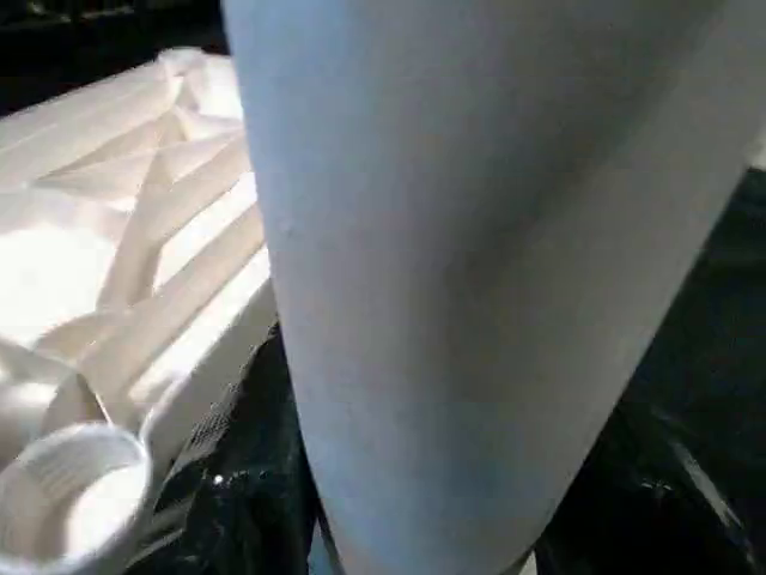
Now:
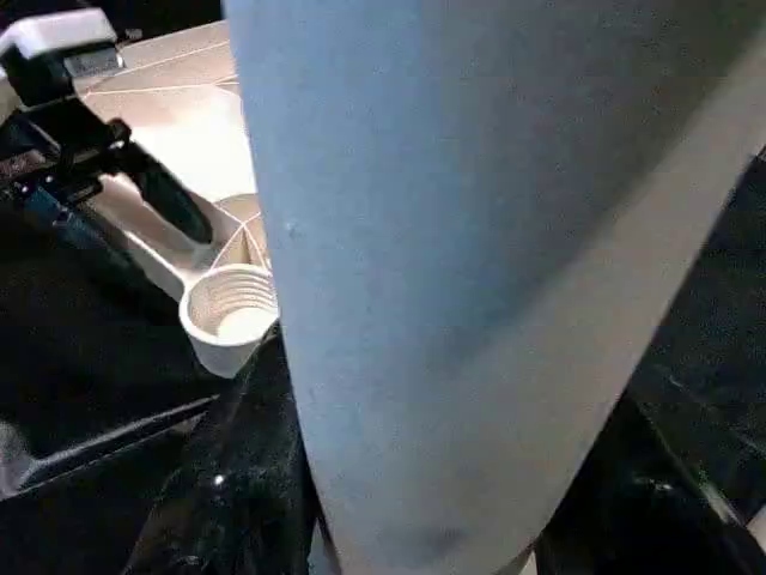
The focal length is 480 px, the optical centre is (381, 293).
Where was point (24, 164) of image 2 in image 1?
out of view
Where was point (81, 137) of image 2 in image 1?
out of view
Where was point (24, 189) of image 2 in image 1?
out of view
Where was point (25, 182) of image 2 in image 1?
out of view
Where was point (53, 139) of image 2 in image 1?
out of view
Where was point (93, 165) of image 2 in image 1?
out of view
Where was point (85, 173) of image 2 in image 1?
out of view
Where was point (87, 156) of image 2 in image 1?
out of view
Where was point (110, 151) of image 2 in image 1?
out of view
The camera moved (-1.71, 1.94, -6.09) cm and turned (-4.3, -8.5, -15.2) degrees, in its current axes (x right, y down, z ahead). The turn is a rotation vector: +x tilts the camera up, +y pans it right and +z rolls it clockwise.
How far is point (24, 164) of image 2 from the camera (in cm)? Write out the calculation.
Match in image 1: out of view, so can't triangulate
Depth ≈ 26.0 cm
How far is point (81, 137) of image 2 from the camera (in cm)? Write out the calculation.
Match in image 1: out of view, so can't triangulate
Depth ≈ 27.1 cm
